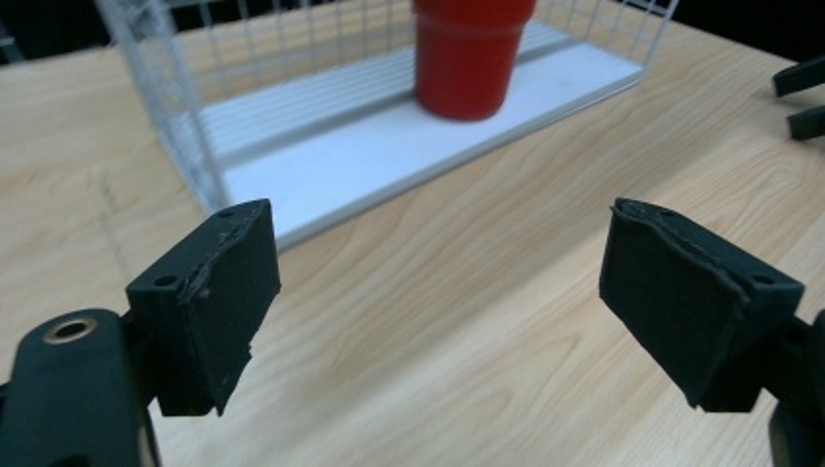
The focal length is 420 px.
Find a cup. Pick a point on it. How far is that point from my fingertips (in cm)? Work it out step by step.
Where the fingertips would meet: pixel (448, 261), depth ≈ 11.4 cm
Cup: pixel (471, 53), depth ≈ 27.2 cm
Ahead = object depth - fingertip depth = 27.2 - 11.4 = 15.8 cm
Right of the fingertips ≈ 2.9 cm
Down from the fingertips ≈ -12.4 cm
Straight-line distance = √(ahead² + right² + down²) = √(15.8² + 2.9² + (-12.4)²) = 20.3 cm
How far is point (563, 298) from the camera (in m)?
0.229
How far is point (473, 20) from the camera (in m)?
0.255
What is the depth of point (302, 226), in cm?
23.9
